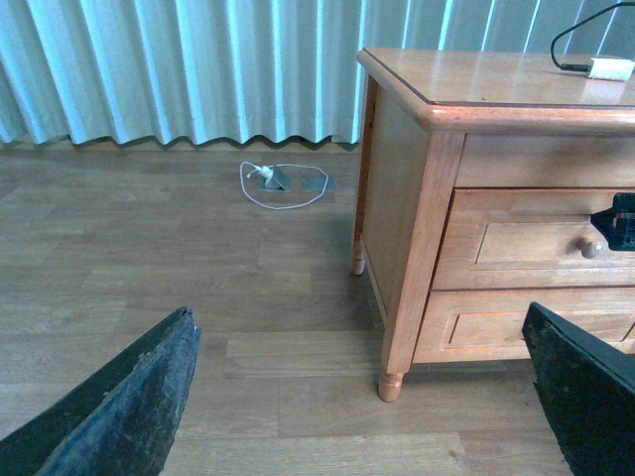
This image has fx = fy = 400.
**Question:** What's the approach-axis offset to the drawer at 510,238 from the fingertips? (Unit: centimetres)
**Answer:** About 34.3 centimetres

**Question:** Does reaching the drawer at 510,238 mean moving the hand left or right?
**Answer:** Right

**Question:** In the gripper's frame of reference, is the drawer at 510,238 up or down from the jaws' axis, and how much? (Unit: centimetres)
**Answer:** Down: 16.9 centimetres

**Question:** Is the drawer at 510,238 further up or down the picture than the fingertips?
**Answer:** Up

